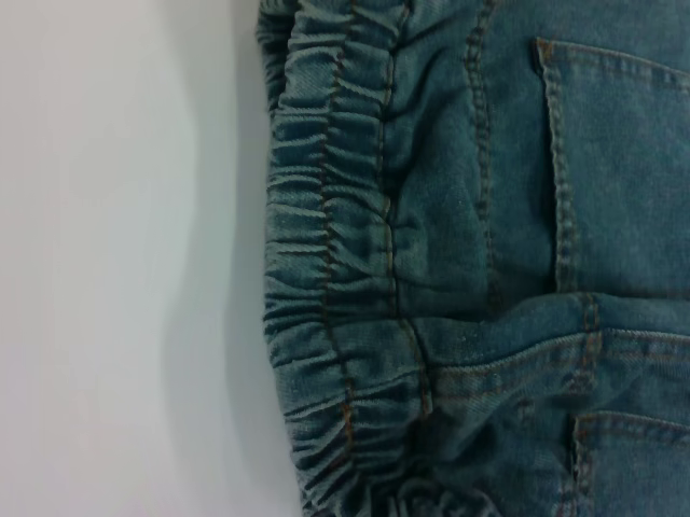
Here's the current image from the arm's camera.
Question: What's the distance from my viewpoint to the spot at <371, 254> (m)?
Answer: 0.210 m

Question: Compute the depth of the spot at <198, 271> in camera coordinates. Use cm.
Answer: 19.6 cm

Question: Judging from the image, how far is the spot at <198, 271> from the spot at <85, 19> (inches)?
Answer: 3.1 in

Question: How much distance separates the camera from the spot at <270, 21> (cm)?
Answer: 21.0 cm

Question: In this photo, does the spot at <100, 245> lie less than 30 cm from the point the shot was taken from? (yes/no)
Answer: Yes

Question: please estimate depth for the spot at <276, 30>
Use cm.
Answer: 21.1 cm

